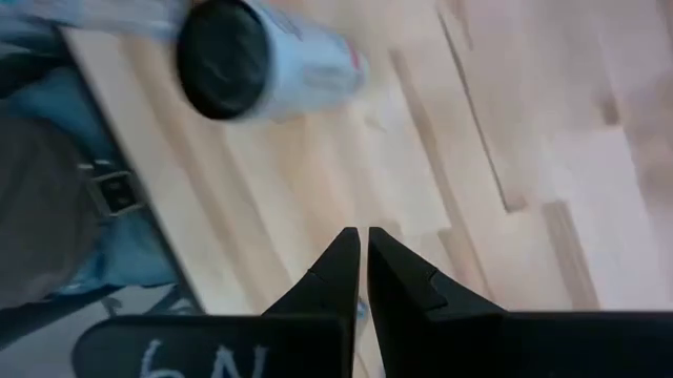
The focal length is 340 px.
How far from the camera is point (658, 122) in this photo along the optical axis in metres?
0.225

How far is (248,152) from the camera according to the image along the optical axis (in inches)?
13.34

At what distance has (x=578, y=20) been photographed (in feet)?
0.734

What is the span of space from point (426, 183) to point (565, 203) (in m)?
0.104

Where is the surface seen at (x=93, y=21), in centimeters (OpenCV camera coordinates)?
(-17.7, -12.0, 24.7)

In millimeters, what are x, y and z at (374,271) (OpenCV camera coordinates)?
(10, 22, 88)

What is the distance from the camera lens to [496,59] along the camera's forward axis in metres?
0.246

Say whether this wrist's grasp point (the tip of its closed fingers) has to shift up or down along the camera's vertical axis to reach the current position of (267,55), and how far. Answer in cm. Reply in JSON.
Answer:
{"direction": "up", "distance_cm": 7.3}

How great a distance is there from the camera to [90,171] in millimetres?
371

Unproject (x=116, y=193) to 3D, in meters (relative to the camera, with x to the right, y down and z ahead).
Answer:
(-0.239, 0.009, 0.371)

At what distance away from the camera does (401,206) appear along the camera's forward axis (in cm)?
30.2

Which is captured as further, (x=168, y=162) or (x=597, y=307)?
(x=168, y=162)

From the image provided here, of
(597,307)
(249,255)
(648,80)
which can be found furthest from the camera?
(249,255)

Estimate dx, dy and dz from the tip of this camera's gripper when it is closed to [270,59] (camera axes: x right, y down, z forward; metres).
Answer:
(-0.037, -0.071, 0.034)

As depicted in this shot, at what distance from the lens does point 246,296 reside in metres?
0.395

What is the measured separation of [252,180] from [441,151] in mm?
184

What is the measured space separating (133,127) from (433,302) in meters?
0.409

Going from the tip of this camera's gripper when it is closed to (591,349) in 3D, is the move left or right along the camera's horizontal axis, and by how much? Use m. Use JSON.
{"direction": "right", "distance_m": 0.017}

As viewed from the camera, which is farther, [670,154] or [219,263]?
[219,263]

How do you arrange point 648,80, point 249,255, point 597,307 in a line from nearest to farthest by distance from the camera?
point 648,80 < point 597,307 < point 249,255

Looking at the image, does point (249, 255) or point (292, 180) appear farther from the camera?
point (249, 255)

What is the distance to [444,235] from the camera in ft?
0.971

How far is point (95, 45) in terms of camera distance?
365mm

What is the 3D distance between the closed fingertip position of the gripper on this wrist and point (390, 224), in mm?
205

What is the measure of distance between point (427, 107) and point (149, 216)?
338 millimetres

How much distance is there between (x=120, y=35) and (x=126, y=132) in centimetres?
10.3

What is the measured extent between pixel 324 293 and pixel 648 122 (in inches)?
10.80
